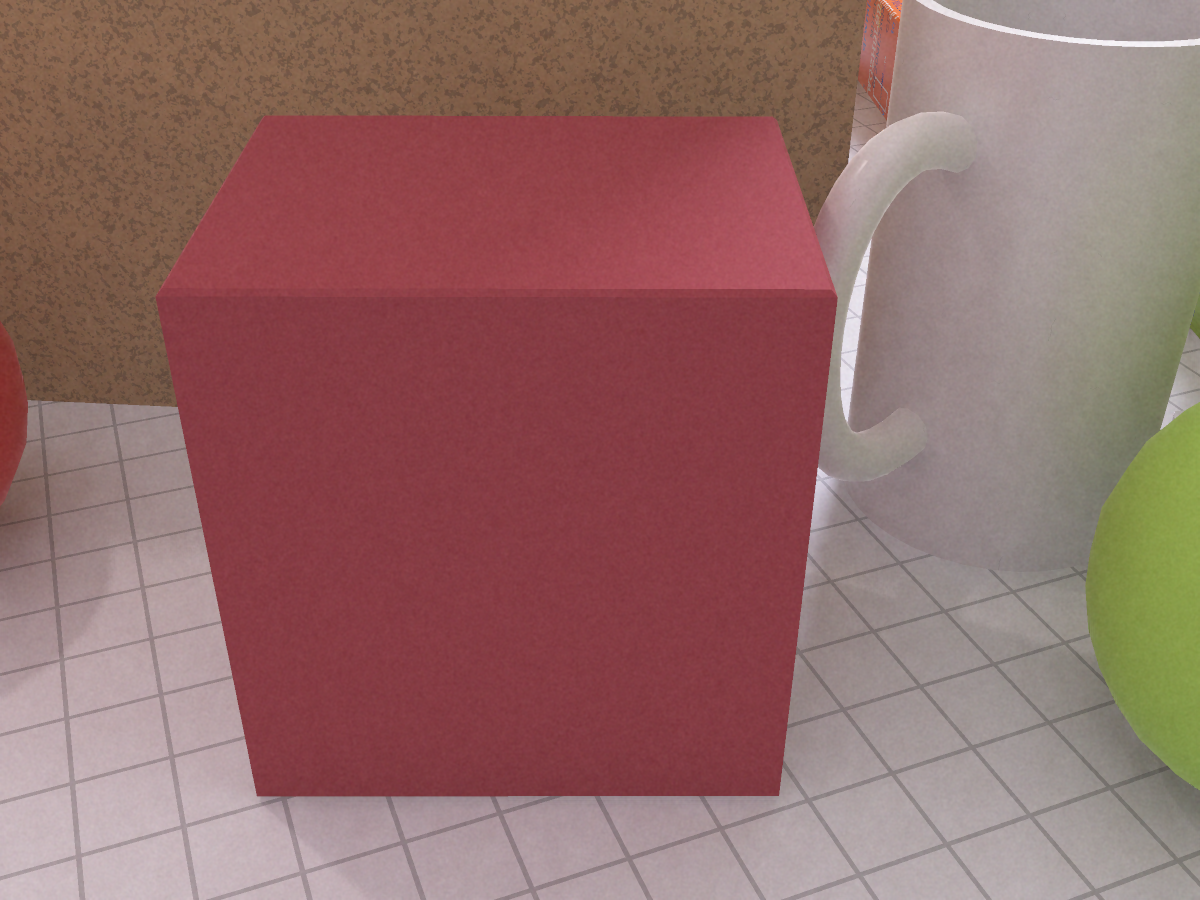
which is nearer, the box near column 506, row 449 or the mug near column 1016, row 271
Answer: the box
Is the point at column 634, row 727 more distant from the camera than 40 cm? Reply YES or NO.
Answer: NO
So how far is the point at column 591, row 628 from the box near column 506, row 449? [centimetres]
Answer: roughly 3.5 cm
